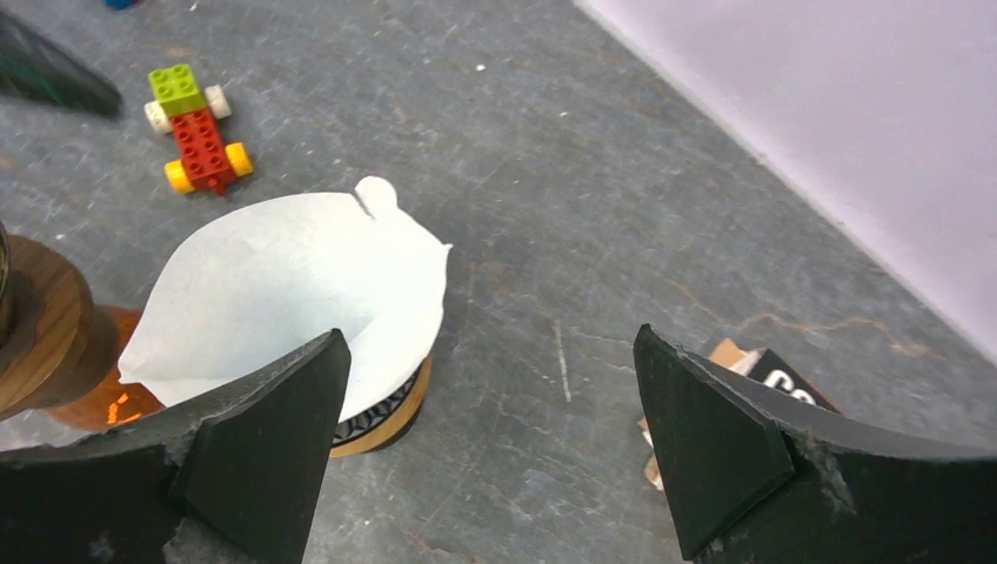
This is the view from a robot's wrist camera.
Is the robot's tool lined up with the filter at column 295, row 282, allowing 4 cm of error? no
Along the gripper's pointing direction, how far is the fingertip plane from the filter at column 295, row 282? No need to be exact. Something like 5 cm.
